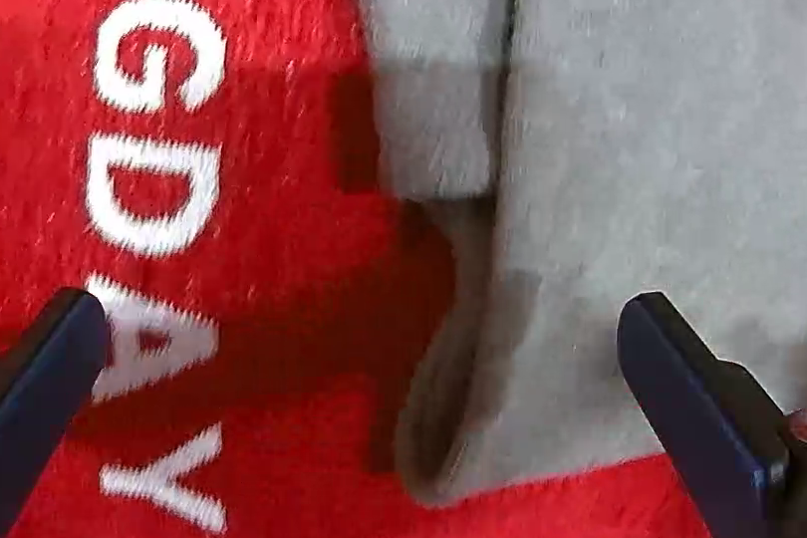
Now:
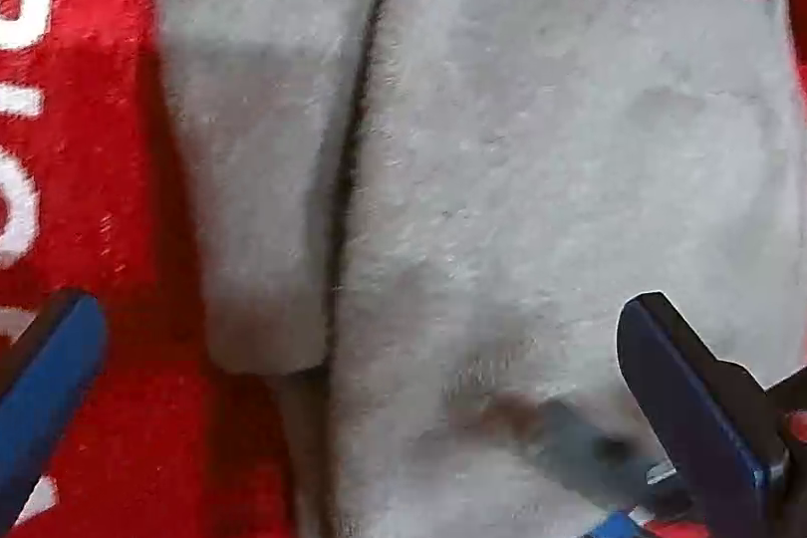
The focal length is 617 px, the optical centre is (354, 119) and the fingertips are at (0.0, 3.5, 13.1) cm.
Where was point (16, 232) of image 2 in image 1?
[203, 76]
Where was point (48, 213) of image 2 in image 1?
[234, 59]
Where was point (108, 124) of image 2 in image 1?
out of view
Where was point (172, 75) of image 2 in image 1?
out of view
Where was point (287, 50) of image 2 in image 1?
out of view
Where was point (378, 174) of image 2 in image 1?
[542, 12]
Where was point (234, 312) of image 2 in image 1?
[407, 138]
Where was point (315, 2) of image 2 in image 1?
out of view
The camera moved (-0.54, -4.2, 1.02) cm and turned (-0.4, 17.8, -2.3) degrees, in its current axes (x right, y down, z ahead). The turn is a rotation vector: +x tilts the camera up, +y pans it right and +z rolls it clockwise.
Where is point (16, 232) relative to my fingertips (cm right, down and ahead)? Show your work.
Match in image 1: (203, 76)
Lens distortion: too large to triangulate
Depth ≈ 12.9 cm
Right of the camera ≈ -8.0 cm
Down from the camera ≈ 2.7 cm
From the fingertips = (right, down, depth) − fingertips = (-8.0, 2.7, 12.9) − (0.0, 3.5, 13.1) = (-8.0, -0.8, -0.2) cm
Would the fingertips close on that exact spot? no
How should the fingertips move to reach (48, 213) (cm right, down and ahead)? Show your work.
Match in image 1: (234, 59)
Lens distortion: large, but it has little effect on this depth
Corrected for the turn = (234, 59) rotated by (0.4, -17.8, 2.3) degrees = (18, 38)
Shift in y = 38 − 213 = -175 px
Pixels from centre = 38 − 119 = -81 px
Depth = (focal length × move down − pixels from centre × move ahead) ÷ shift = (617 × (-4.2) − (-81) × 1.02) ÷ (-175) = (-2591.4 − (-82.62)) ÷ (-175) = -2508.78 ÷ (-175) = 14.3 cm
Right of the camera ≈ -7.8 cm
Down from the camera ≈ 2.4 cm
From the fingertips = (right, down, depth) − fingertips = (-7.8, 2.4, 14.3) − (0.0, 3.5, 13.1) = (-7.8, -1.1, 1.2) cm
Would the fingertips close on that exact spot? no
